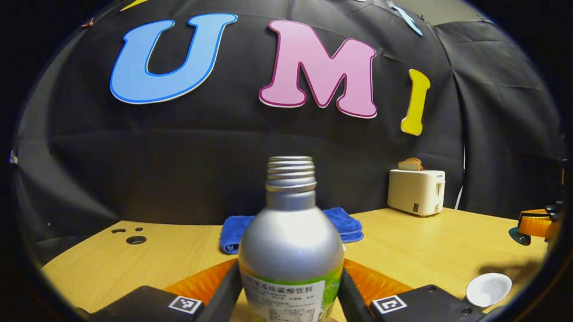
Q1. For the log: distance between pixel [346, 123] and the green label at [330, 296], in m? Round it.
A1. I'd say 0.49 metres.

Q2. Tell me how far into the scene the green label at [330, 296] sits, measured from the camera. (Unit: m) Round it.
A2. Around 0.08 metres.

Q3. Range to pixel [275, 280], in m? Round it.
A3. It's roughly 0.07 metres from the lens.

Q4. Please report the distance between the lens and pixel [216, 306]. (Unit: m) Round it.
A4. Roughly 0.06 metres from the viewpoint.

Q5. Can you tell me whether pixel [346, 123] or pixel [248, 156] is closer to the camera?
A5. It's pixel [248, 156].

Q6. is the camera less than 0.85 metres away from pixel [361, 142]
A6. yes

Q7. Estimate the distance from the camera to pixel [408, 203]. (Unit: m) Round it.
A7. Around 0.56 metres.

